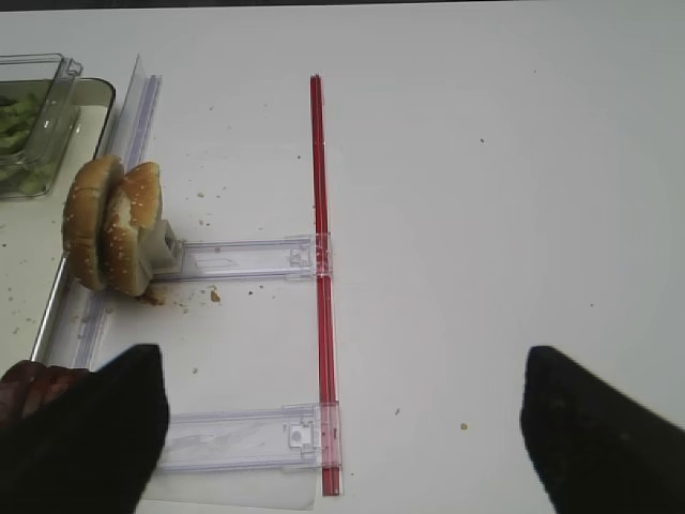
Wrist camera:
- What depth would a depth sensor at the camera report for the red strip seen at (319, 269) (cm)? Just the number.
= 39.9
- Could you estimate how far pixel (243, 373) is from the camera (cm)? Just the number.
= 35.0
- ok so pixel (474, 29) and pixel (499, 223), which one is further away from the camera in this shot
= pixel (474, 29)
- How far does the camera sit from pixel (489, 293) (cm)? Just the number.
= 38.9
